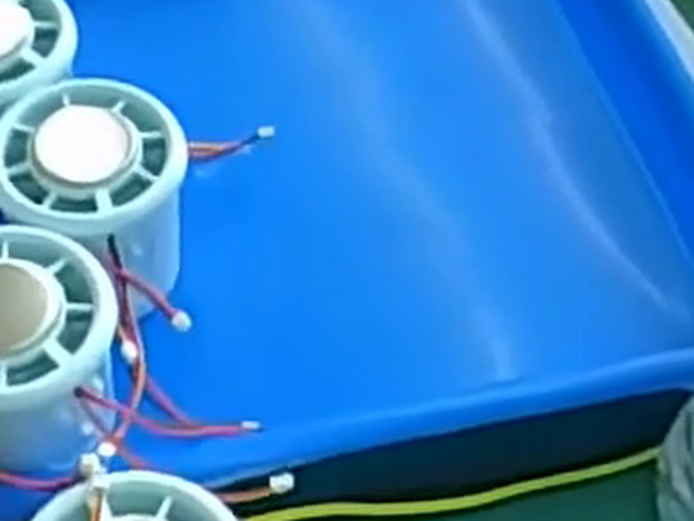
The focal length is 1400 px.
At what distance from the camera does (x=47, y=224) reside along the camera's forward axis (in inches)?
15.00

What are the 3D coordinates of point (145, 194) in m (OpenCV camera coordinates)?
(-0.057, -0.019, 0.389)

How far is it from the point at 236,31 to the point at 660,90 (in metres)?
0.17

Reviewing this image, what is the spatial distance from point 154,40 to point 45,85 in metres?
0.14

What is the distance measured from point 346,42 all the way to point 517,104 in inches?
2.90

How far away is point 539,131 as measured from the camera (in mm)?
568

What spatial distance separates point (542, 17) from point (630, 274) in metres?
0.11

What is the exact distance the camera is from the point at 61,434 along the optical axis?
0.37 metres

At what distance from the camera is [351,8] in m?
0.56

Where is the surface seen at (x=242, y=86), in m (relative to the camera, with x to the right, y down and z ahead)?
(-0.043, -0.070, 0.561)

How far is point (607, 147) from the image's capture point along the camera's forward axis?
566 mm

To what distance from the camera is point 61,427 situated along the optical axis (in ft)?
1.21

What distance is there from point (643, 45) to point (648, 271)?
0.09 m

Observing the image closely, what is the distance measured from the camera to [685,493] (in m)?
0.40

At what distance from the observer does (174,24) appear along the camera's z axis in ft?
1.78

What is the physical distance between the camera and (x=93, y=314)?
1.203 feet

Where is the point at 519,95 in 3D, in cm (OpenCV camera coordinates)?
(6.9, -6.6, 56.6)
